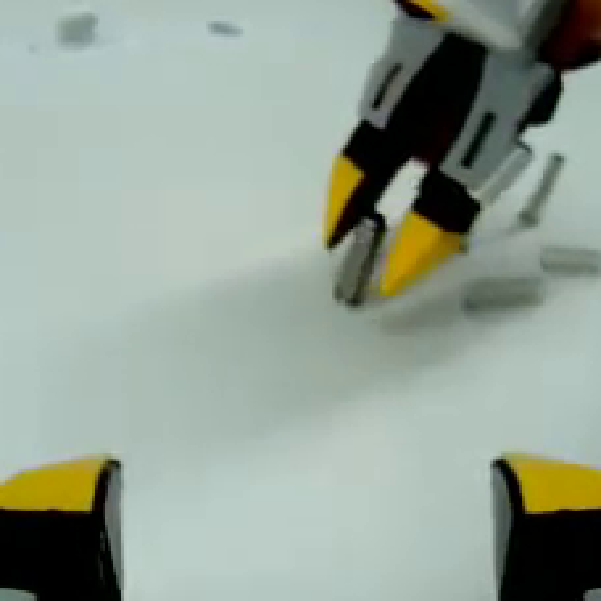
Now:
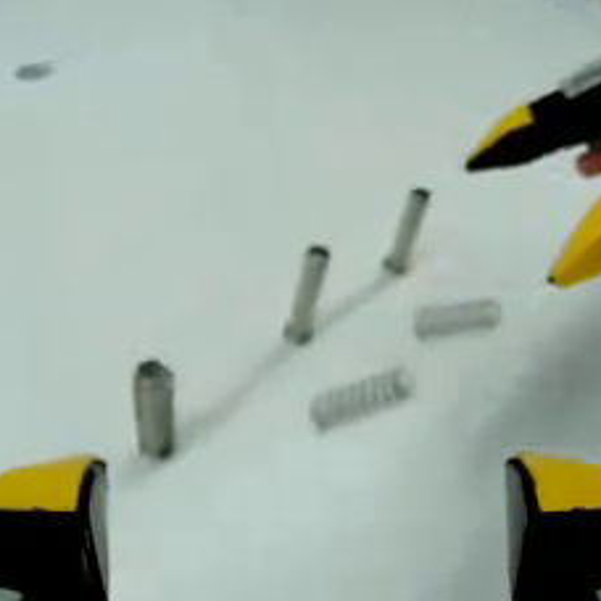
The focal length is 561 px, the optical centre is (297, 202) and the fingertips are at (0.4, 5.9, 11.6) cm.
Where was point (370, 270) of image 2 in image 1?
[510, 215]
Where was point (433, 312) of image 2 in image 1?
[558, 251]
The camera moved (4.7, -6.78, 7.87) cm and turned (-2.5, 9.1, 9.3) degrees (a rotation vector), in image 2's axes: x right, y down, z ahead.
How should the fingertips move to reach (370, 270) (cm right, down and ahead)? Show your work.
In image 1: (510, 215)
Lens distortion: small
Corrected for the turn = (510, 215) rotated by (2.5, -9.1, -9.3) degrees = (411, 164)
Shift in y = 164 - 270 = -106 px
Pixels from centre = 164 - 202 = -38 px
Depth = (focal length × move down - pixels from centre × move ahead) / shift = (561 × (-6.78) - (-38) × 7.87) / (-106) = (-3803.58 - (-299.06)) / (-106) = -3504.52 / (-106) = 33.1 cm
Right of the camera = (x - centre x) × depth / focal length = (370 - 297) × 33.1 / 561 = 4.3 cm
Down from the camera = (y - centre y) × depth / focal length = (270 - 202) × 33.1 / 561 = 4.0 cm
From the fingertips = (right, down, depth) - fingertips = (4.3, 4.0, 33.1) - (0.4, 5.9, 11.6) = (3.9, -1.9, 21.5) cm
Between the fingers? no
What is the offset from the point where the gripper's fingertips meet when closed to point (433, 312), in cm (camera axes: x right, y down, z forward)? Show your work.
In image 1: (558, 251)
Lens distortion: noticeable, but triangulation still works here
Corrected for the turn = (558, 251) rotated by (2.5, -9.1, -9.3) degrees = (459, 191)
Shift in y = 191 - 312 = -121 px
Pixels from centre = 191 - 202 = -11 px
Depth = (focal length × move down - pixels from centre × move ahead) / shift = (561 × (-6.78) - (-11) × 7.87) / (-121) = (-3803.58 - (-86.57)) / (-121) = -3717.01 / (-121) = 30.7 cm
Right of the camera ≈ 7.7 cm
Down from the camera ≈ 6.2 cm
From the fingertips = (right, down, depth) - fingertips = (7.7, 6.2, 30.7) - (0.4, 5.9, 11.6) = (7.3, 0.3, 19.1) cm
Between the fingers? no
